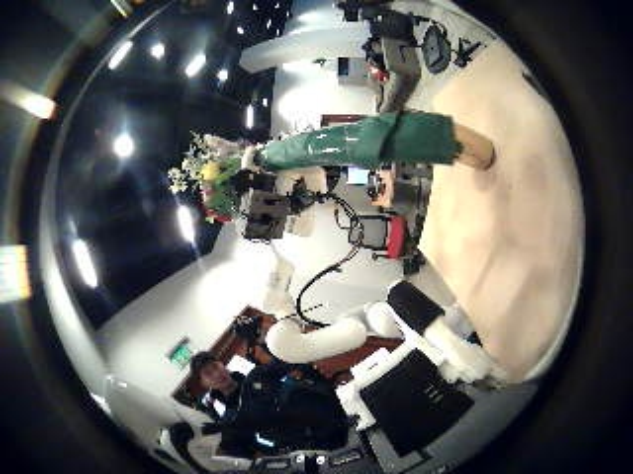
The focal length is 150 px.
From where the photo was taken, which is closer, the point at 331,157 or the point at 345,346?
the point at 331,157

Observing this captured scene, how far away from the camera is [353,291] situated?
2.006m

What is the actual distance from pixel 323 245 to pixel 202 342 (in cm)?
217.4

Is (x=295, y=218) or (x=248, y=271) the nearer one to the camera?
(x=295, y=218)

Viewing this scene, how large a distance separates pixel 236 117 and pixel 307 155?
14.560 ft

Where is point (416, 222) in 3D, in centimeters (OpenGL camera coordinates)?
(148.8, 15.7, -186.3)

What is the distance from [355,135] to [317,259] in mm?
2318

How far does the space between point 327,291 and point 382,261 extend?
104.4cm

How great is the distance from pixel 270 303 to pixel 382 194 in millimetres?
1568

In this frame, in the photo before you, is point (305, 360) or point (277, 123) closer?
point (305, 360)

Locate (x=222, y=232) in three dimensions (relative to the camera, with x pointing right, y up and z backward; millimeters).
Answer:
(-2156, 31, -3381)

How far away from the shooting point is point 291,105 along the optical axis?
355.4 cm

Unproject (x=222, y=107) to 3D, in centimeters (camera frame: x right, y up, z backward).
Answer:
(-205.1, 292.7, -249.7)

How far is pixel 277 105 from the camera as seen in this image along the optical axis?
3672 millimetres

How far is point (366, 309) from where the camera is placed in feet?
1.471

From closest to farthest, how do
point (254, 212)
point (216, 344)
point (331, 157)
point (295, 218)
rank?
point (331, 157) < point (254, 212) < point (295, 218) < point (216, 344)

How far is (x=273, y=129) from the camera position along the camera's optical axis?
4.011 meters

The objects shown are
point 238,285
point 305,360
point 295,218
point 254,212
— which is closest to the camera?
point 254,212

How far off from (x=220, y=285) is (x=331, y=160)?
2.611 m

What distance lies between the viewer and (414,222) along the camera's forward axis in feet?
6.740

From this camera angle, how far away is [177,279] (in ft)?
6.758

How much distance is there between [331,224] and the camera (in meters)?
2.828

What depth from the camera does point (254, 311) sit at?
1781 mm
